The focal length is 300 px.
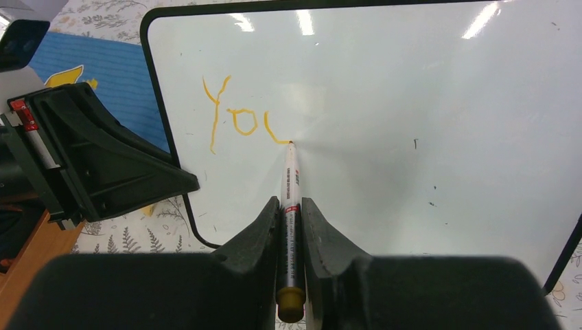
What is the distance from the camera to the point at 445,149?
0.662 ft

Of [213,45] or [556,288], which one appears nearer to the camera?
[213,45]

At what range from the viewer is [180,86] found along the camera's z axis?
214 mm

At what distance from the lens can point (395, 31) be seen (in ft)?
0.57

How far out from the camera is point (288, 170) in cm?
17.2

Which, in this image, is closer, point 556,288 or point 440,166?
point 440,166

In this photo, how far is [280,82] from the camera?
0.654 ft

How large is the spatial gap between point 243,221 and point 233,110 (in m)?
0.10

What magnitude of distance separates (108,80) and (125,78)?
3.2 cm

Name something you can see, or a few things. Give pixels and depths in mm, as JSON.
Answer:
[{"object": "pen", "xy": [289, 180], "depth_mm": 161}]

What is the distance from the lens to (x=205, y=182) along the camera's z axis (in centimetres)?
25.5

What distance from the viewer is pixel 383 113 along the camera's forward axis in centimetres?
19.7

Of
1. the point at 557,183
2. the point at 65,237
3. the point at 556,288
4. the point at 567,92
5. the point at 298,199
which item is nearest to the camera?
the point at 298,199

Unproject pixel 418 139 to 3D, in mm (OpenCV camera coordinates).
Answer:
(85, -20, 202)

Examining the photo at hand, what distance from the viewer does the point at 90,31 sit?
20.84 inches

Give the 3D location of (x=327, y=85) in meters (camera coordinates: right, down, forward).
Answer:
(0.022, -0.054, 0.195)

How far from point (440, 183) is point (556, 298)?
0.497ft

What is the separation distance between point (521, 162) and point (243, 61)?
0.20m
